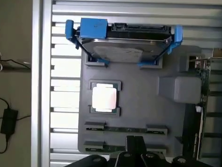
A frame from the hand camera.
the depth at the spot at pixel <156, 121> (mm)? Reply in plain English. Around 331 millimeters.
Would you say the flat grey plastic holder tray at <176, 129> sits under 200 millimeters away from the camera? (yes/no) No.
What distance is the square silver processor chip at <105, 97> from the camera at (mm)? Reply in plain English. Around 323 millimeters.
Where along the depth axis is the spot at pixel <12, 82>, counting from the camera (mm)? Reply in plain English. About 1238 millimeters from the camera.
